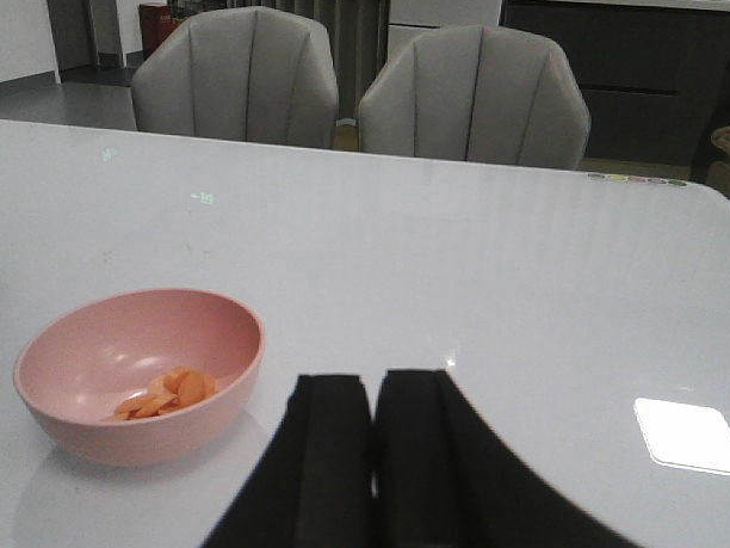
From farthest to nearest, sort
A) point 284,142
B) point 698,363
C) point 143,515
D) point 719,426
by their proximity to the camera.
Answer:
point 284,142
point 698,363
point 719,426
point 143,515

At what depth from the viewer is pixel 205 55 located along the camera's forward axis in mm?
1366

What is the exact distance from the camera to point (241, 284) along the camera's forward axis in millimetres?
527

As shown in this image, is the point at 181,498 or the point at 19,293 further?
the point at 19,293

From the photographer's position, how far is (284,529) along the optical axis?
75 mm

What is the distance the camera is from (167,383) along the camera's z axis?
0.37 m

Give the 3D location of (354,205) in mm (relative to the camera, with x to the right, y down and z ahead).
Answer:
(-12, -82, 707)

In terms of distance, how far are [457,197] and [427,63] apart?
0.64m

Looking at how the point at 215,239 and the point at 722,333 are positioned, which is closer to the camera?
the point at 722,333

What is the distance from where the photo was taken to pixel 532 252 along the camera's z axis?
615 millimetres

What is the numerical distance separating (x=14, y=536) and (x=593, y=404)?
1.144 ft

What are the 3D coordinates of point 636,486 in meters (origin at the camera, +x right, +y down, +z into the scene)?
(0.155, 0.121, 0.343)

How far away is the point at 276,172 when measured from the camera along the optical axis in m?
0.81

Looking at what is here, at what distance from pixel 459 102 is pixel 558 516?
4.266 ft

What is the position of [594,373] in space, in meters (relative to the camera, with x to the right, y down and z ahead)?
(0.168, 0.072, 0.436)

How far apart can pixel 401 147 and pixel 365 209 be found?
619 millimetres

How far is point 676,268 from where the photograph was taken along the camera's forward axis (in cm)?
60.1

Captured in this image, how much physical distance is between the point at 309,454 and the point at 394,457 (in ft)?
0.04

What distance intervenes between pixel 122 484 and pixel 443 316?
0.891 feet

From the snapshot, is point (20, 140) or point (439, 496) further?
point (20, 140)

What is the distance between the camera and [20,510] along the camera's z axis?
0.31m

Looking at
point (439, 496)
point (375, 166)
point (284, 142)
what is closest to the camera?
point (439, 496)

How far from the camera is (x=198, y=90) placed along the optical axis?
1380mm
